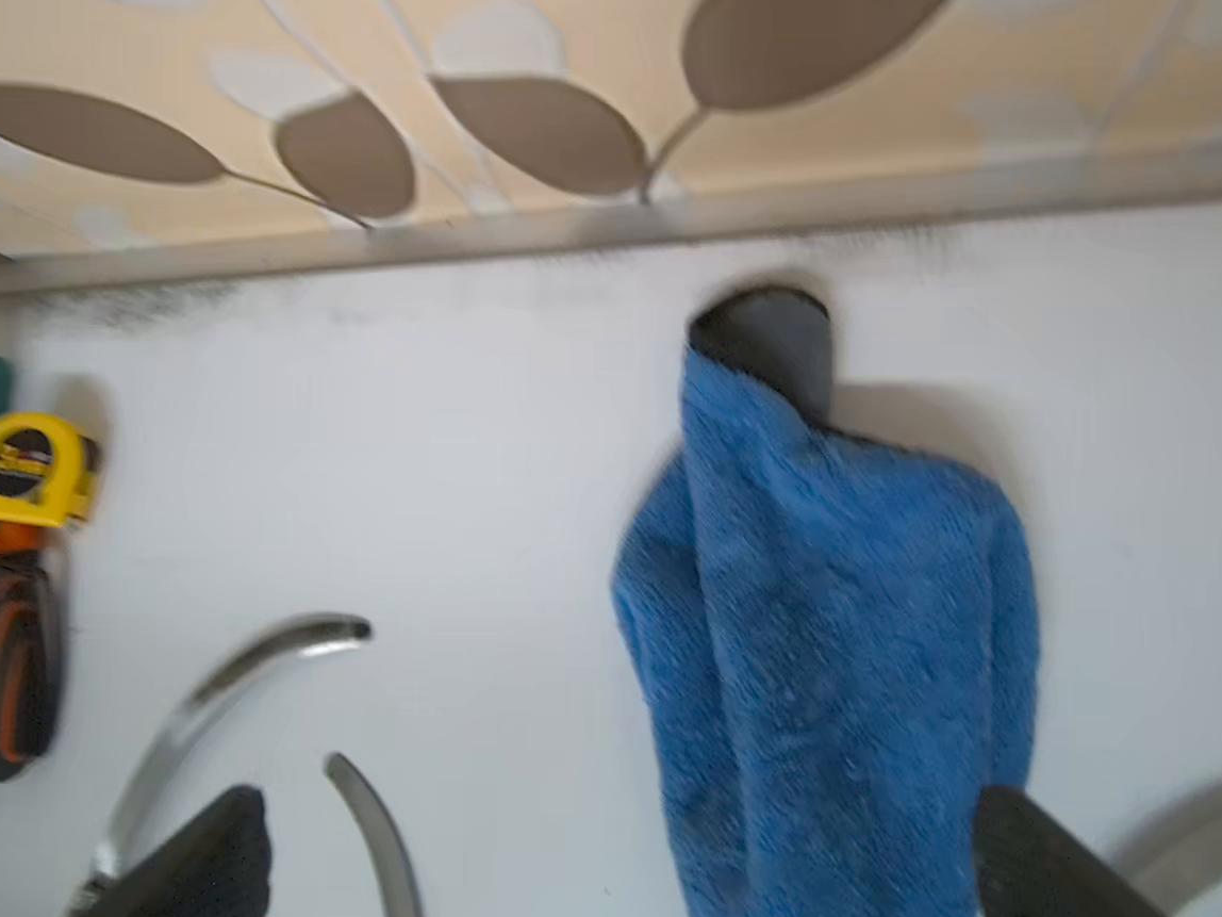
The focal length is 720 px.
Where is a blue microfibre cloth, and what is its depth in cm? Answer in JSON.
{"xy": [823, 578], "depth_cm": 25.1}
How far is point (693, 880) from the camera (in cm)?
23.4
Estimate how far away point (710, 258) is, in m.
0.33
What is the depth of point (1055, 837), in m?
0.08
